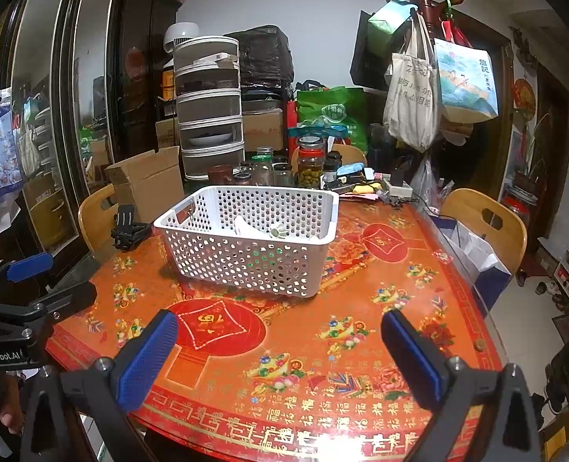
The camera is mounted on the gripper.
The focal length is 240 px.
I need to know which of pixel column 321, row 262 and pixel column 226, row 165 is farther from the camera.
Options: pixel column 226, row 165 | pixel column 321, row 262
pixel column 226, row 165

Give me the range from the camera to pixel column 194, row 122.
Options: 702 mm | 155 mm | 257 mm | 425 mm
702 mm

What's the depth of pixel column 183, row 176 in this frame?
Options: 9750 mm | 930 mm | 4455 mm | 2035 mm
930 mm

